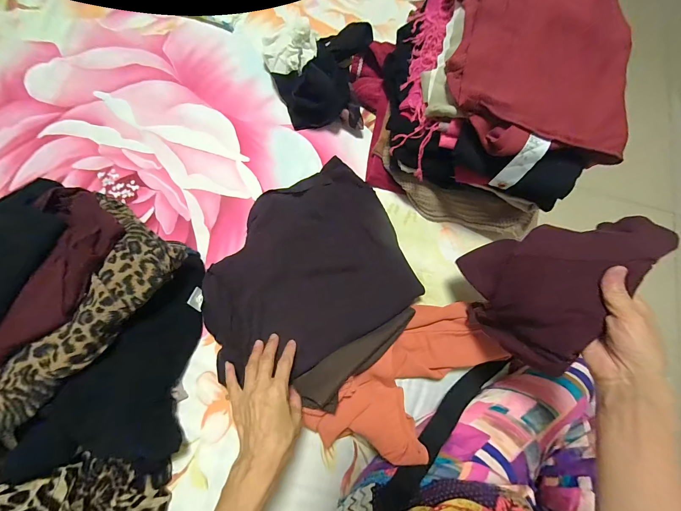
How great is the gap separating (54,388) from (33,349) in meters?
0.055

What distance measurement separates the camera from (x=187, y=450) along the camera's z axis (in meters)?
0.424

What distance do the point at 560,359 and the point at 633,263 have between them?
12.3 centimetres

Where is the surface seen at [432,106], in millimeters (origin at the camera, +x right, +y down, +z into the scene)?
(126, -203, 406)

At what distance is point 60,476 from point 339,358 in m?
0.370

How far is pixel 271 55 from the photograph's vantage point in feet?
1.810

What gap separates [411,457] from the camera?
0.381 m

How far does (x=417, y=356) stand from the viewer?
0.457 m

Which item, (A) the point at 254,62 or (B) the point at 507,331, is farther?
(A) the point at 254,62

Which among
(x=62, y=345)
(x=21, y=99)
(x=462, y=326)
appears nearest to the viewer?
(x=62, y=345)

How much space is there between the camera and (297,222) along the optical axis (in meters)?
0.492

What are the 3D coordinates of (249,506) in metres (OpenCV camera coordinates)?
(-0.090, 0.249, 0.296)

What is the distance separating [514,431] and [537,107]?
17.22 inches

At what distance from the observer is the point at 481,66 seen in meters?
0.375

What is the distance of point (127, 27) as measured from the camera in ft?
2.032

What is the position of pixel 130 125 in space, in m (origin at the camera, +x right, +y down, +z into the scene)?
(-0.382, -0.237, 0.543)

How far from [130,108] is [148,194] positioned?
18.1cm

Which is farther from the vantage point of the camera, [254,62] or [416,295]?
[254,62]

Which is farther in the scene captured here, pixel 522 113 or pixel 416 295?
pixel 416 295

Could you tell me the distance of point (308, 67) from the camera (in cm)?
52.0

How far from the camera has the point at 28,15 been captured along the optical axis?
620 millimetres

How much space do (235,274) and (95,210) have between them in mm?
219

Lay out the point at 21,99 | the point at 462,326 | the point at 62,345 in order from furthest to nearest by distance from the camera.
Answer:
the point at 21,99 → the point at 462,326 → the point at 62,345
